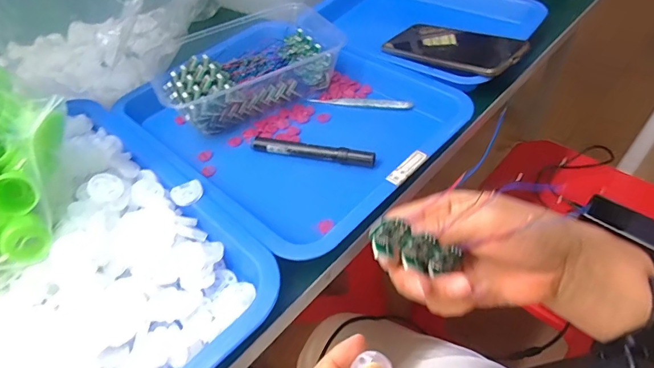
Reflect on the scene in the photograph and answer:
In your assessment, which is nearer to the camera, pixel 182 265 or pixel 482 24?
pixel 182 265

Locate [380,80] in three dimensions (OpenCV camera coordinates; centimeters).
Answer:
(6.2, -12.2, 48.9)

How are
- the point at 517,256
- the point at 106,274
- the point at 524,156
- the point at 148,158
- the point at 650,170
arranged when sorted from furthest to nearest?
the point at 650,170 → the point at 524,156 → the point at 148,158 → the point at 106,274 → the point at 517,256

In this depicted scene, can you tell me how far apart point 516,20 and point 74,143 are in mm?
560

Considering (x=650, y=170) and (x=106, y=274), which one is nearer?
(x=106, y=274)

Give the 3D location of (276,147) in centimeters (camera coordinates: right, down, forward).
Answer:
(-5.2, -3.8, 42.9)

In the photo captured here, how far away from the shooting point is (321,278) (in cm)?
34.9

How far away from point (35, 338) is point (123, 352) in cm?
6.4

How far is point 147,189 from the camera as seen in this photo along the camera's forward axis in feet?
1.212

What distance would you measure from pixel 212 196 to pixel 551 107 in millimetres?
1785

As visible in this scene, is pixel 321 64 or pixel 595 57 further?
pixel 595 57

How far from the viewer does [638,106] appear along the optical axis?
1653mm

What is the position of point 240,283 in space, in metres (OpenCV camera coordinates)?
(-0.069, 0.079, 0.332)

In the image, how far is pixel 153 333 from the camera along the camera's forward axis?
0.977 ft

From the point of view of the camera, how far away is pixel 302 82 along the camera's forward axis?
49.5cm

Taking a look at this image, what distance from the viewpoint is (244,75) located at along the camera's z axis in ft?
1.586

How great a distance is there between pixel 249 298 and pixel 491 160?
4.012 feet

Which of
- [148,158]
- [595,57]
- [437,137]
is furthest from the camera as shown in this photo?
[595,57]

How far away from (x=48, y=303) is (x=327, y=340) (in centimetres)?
38.3

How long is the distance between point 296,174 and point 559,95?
165.1cm

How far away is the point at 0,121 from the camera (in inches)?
12.24

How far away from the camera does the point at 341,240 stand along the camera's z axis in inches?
13.24

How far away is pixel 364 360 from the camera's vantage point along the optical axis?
26.1cm
